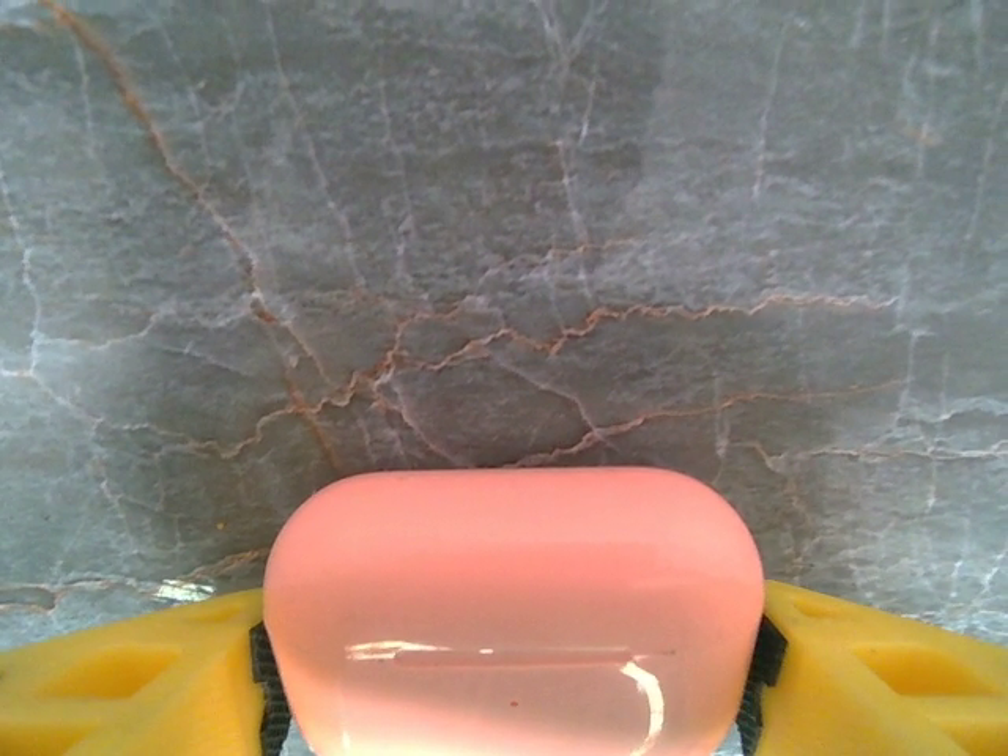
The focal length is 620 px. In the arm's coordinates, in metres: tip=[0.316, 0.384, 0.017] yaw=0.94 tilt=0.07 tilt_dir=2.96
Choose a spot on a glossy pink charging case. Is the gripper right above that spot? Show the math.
Glossy pink charging case: pixel (512, 616)
Where the gripper would land: (512, 604)
Offset right in the picture ~ 0.000 m
Offset up in the picture ~ 0.016 m
Picture right, in the arm's axes = (cos(yaw), sin(yaw)) = (cos(0.94), sin(0.94)) = (0.590, 0.808)
Picture up, in the arm's axes = (-sin(yaw), cos(yaw)) = (-0.808, 0.590)
Move = offset right * picture right + offset up * picture up = 0.000 * (0.590, 0.808) + 0.016 * (-0.808, 0.590) = (-0.013, 0.009) m
Goal = tip + move = (0.316, 0.384) + (-0.013, 0.009) = (0.303, 0.393) m
Length of the move = sqrt((-0.013)**2 + 0.009**2) = 0.016 m
Lined up (within 0.02 m)? 0.016 < 0.02, so yes
